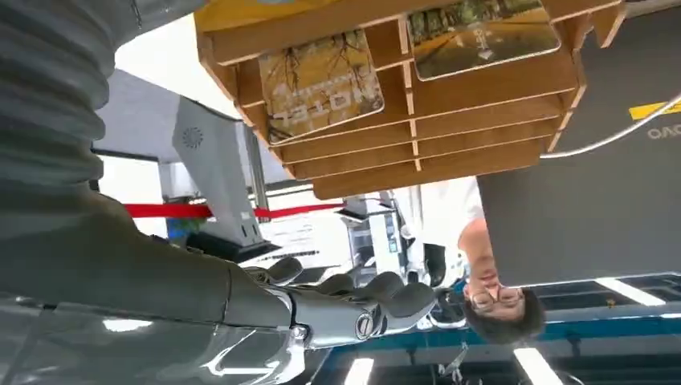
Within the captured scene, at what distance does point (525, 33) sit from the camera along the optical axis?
14.1cm

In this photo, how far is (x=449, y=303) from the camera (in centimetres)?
209.8

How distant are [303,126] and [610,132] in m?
0.31

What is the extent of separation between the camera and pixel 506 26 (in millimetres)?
143

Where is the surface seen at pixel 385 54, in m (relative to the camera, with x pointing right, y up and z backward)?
(0.023, 0.073, -0.180)

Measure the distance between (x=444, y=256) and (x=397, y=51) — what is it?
194.9cm

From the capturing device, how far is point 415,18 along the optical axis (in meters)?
0.15

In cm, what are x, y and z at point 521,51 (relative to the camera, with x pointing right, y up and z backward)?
(7.3, 5.8, -13.9)

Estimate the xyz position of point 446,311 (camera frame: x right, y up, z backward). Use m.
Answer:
(0.640, -0.706, -2.096)

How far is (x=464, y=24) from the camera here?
14.7 cm

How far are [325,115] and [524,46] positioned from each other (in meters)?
0.09

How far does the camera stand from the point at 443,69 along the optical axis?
144 millimetres

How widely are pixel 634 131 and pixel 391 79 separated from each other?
0.795ft

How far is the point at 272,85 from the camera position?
0.546 ft

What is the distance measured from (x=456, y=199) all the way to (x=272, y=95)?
929 millimetres

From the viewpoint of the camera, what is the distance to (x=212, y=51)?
17.8 cm

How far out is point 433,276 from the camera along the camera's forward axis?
6.545 ft
